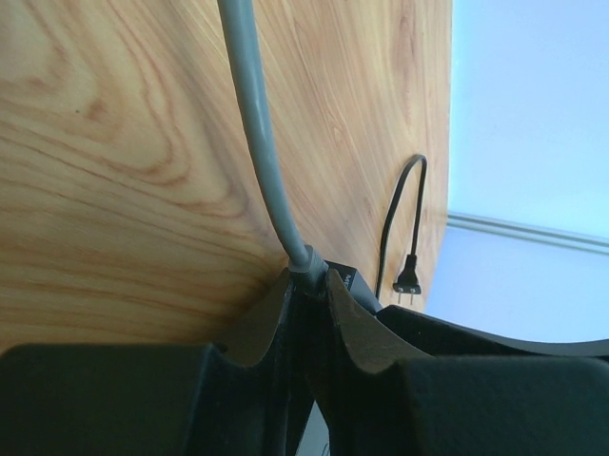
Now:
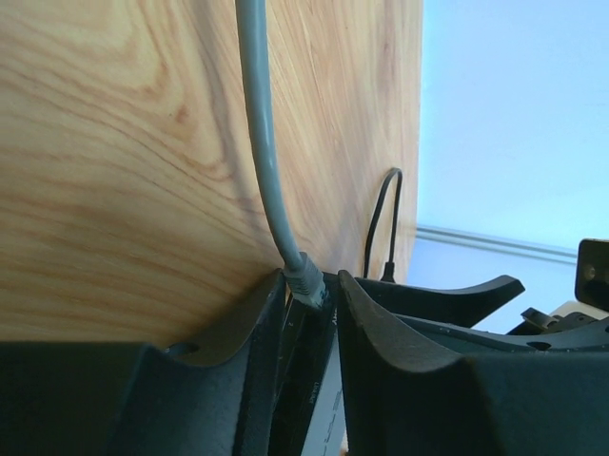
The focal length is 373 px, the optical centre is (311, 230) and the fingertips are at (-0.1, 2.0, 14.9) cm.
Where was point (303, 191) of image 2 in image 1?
[290, 186]
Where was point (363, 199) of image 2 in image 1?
[377, 190]
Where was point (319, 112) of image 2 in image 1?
[310, 98]
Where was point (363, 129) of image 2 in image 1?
[374, 115]
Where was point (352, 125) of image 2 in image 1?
[359, 113]
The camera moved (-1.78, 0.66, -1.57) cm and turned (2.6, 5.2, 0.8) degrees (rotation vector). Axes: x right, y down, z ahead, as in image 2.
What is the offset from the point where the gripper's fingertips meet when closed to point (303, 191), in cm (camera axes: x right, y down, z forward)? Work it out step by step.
Same point in image 1: (290, 186)
Lens distortion: small
With the camera's turn undone = (290, 186) rotated by (-2.6, -5.2, -0.8) degrees = (255, 203)
Disparity in x = 255 - 303 = -48 px
Pixels from centre = 255 - 311 = -56 px
Depth = (focal length * move right - pixels from centre * move ahead) / disparity = (373 * (-1.78) - (-56) * (-1.57)) / (-48) = (-663.94 - 87.92) / (-48) = -751.86 / (-48) = 15.7 cm
Right of the camera = (x - centre x) * depth / focal length = (303 - 311) * 15.7 / 373 = -0.3 cm
Down from the camera = (y - centre y) * depth / focal length = (191 - 230) * 15.7 / 373 = -1.6 cm
Offset = (right, down, depth) - fingertips = (-0.3, -1.6, 15.7) - (-0.1, 2.0, 14.9) = (-0.2, -3.6, 0.8) cm
If I closed now, would that point be between the fingertips? no
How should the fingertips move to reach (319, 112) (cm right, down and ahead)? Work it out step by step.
Same point in image 1: (310, 98)
Lens distortion: small
With the camera's turn undone = (310, 98) rotated by (-2.6, -5.2, -0.8) degrees = (275, 116)
Disparity in x = 275 - 319 = -44 px
Pixels from centre = 275 - 311 = -36 px
Depth = (focal length * move right - pixels from centre * move ahead) / disparity = (373 * (-1.78) - (-36) * (-1.57)) / (-44) = (-663.94 - 56.52) / (-44) = -720.46 / (-44) = 16.4 cm
Right of the camera = (x - centre x) * depth / focal length = (319 - 311) * 16.4 / 373 = 0.4 cm
Down from the camera = (y - centre y) * depth / focal length = (112 - 230) * 16.4 / 373 = -5.2 cm
Offset = (right, down, depth) - fingertips = (0.4, -5.2, 16.4) - (-0.1, 2.0, 14.9) = (0.5, -7.2, 1.5) cm
If I closed now, would that point be between the fingertips? no
